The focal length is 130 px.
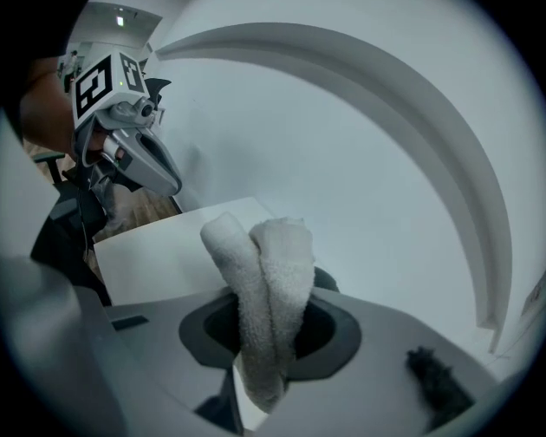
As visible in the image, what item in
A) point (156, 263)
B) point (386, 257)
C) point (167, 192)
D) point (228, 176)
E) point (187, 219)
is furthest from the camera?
point (228, 176)

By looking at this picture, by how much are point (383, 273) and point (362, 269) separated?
93 millimetres

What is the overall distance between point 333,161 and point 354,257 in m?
0.388

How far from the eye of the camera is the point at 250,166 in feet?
1.969

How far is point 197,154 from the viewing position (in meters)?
0.785

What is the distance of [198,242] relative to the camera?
31.6 centimetres

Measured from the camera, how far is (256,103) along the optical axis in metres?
0.481

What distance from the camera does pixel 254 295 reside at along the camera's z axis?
6.8 cm

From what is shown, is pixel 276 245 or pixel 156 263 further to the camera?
pixel 156 263

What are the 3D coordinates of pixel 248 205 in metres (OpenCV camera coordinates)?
(-0.103, -0.056, 0.541)

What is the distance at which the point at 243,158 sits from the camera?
608mm

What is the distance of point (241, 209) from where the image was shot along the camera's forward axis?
49.9cm

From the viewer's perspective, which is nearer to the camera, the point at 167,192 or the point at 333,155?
the point at 167,192

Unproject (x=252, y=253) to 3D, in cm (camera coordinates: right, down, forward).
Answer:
(-1.2, 2.1, 7.6)

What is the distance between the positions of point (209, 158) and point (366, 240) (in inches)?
36.75

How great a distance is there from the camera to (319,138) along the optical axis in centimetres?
41.5

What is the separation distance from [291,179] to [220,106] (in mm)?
610

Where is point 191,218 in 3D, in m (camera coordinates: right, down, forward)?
(-0.237, 0.002, 0.344)

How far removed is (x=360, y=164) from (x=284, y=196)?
0.317 m

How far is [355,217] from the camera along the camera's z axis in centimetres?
43.5

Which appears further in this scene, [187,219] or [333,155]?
[333,155]

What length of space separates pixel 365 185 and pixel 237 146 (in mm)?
600

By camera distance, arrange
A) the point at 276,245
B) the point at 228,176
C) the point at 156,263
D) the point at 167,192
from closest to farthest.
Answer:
the point at 276,245 < the point at 167,192 < the point at 156,263 < the point at 228,176
